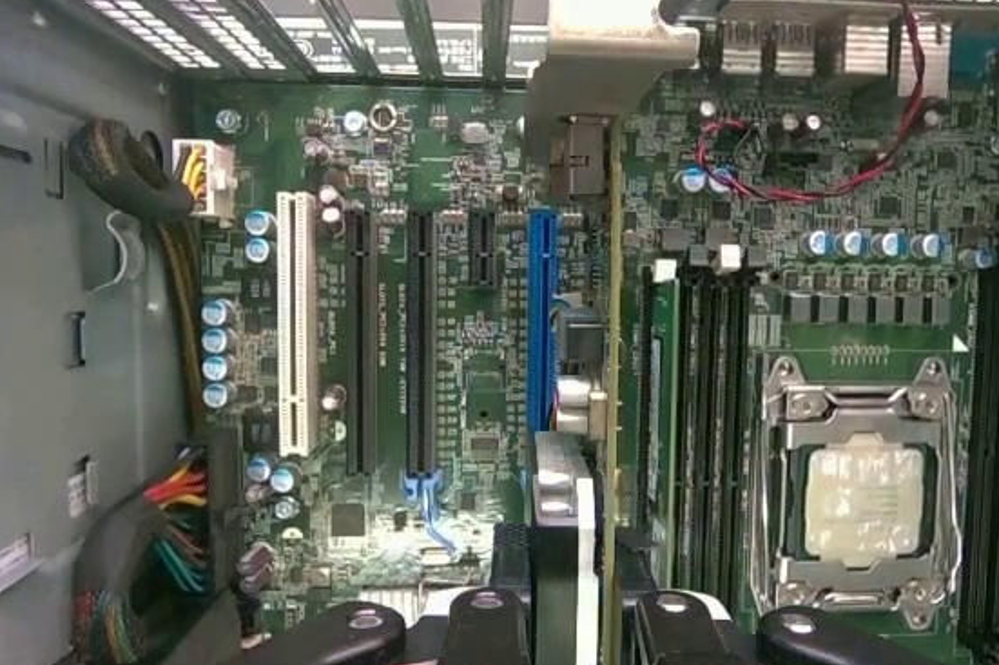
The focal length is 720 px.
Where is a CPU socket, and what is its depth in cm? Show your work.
Location: (854, 506)
Opposite edges: (854, 609), (857, 384)
Span in the image = √((857 − 854)² + (609 − 384)²) = 225 px
Actual span ≈ 8.3 cm
Distance = focal length × actual span ÷ span in the image = 720 × 8.3 ÷ 225 = 26.6 cm
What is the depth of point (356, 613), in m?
0.10
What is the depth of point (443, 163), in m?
0.24
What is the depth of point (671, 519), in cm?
24.3
